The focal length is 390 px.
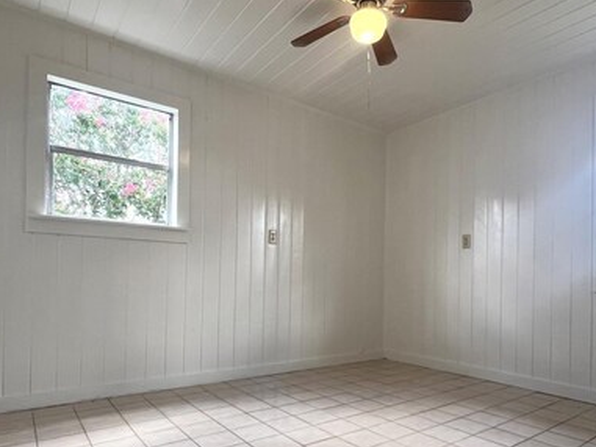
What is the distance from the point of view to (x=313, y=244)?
4.36 m

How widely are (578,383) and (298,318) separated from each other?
104 inches

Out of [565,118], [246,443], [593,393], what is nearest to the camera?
[246,443]

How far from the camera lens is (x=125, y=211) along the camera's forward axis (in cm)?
339

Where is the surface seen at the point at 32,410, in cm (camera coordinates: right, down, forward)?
(-186, 134, 275)

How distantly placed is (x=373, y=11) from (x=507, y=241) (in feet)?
7.75

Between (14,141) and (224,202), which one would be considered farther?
(224,202)

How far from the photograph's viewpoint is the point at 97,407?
2.83 metres

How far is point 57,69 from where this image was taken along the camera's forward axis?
325 centimetres

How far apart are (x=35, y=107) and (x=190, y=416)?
246 centimetres

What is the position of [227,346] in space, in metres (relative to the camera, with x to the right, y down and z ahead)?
(-0.65, 1.19, 3.65)

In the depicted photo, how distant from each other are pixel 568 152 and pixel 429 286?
1832 mm

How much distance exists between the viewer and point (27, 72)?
3.15m

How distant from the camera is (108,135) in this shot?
11.2ft

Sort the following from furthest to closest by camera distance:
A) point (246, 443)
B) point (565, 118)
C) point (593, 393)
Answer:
point (565, 118), point (593, 393), point (246, 443)

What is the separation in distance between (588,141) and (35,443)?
442cm

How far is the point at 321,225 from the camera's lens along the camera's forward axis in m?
4.45

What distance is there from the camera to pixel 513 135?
3.66 m

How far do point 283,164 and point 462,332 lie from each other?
256cm

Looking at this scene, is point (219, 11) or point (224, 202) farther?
point (224, 202)

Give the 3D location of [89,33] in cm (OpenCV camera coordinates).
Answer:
(-155, -139, 340)

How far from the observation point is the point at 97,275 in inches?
125

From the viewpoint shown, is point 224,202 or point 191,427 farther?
point 224,202
